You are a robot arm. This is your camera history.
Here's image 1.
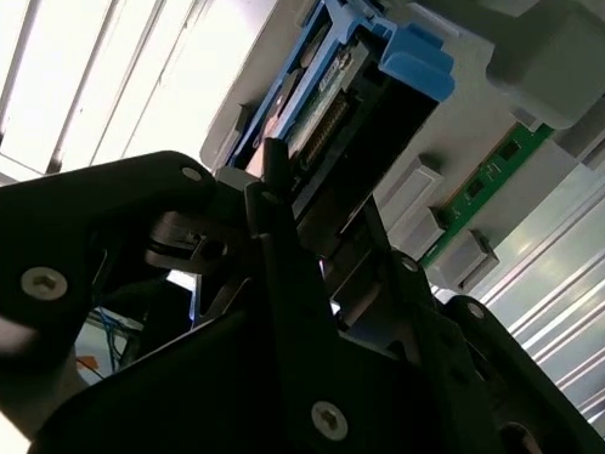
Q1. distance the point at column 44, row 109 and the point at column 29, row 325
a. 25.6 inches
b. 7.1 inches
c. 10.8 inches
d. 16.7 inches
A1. c.

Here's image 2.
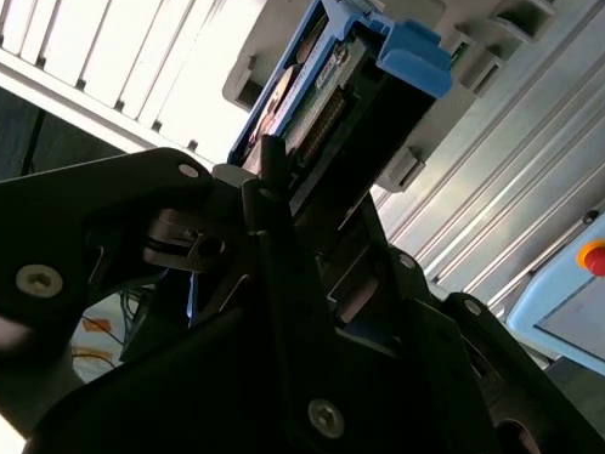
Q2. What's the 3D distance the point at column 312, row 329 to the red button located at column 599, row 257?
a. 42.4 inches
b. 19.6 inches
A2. b.

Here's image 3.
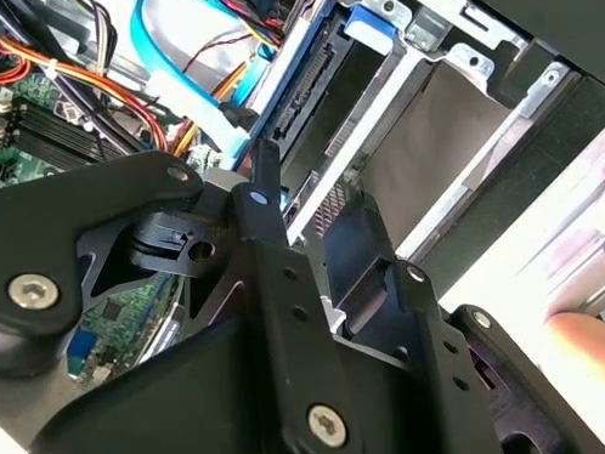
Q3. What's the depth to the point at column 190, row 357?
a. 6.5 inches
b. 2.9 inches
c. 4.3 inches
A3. b.

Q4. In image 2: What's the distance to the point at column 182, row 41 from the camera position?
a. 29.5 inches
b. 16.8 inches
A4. b.

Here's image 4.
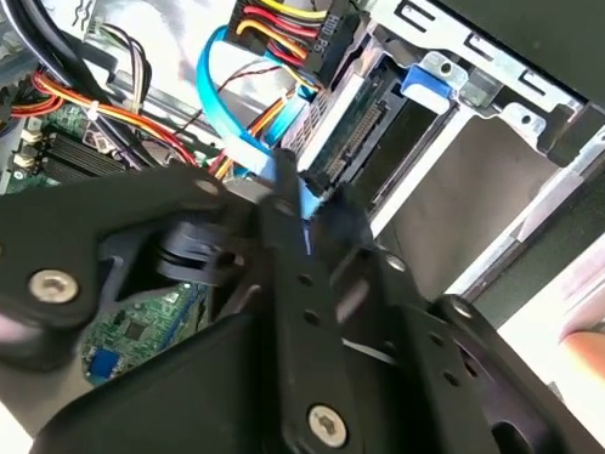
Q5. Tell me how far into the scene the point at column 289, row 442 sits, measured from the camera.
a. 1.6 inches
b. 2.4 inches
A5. b.

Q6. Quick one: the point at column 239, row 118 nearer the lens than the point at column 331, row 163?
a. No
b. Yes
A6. a.

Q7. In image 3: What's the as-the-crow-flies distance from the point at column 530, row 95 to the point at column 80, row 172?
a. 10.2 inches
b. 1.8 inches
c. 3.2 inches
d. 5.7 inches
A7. d.

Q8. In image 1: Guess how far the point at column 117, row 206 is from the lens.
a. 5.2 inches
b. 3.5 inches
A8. b.

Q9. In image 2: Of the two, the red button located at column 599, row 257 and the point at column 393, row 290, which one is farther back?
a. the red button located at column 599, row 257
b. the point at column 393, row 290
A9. a.

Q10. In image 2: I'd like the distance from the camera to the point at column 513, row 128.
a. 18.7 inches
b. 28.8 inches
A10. a.

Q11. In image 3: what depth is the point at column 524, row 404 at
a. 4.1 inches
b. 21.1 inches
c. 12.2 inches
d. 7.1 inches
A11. a.

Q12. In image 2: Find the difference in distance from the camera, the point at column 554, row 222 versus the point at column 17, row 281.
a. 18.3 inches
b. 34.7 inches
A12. a.

